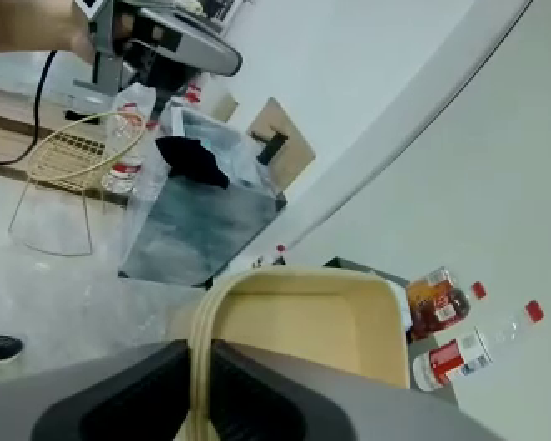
Q: How far off is point [423, 113] from whoever took this picture in m? Just the number.
A: 0.921
Q: Point [172, 292] is how far from the camera in m? Just the number.
A: 1.319
Q: What's the camera depth reading for point [100, 323] in m? Just the number.
A: 0.935
Q: Could you work out the distance between point [172, 292] and point [407, 320] in m? Just the number.
A: 1.235
Q: Which is closest to the camera between point [358, 32] and point [407, 320]?
A: point [407, 320]
Q: Need the closer of point [253, 34] and point [205, 370] to the camera.
A: point [205, 370]
Q: Based on this photo, what's the distance between point [358, 32] and point [253, 34] in m? Just the number.
A: 1.197
Q: Distance from point [423, 113] to point [100, 323] in m? Just the number.
A: 1.636
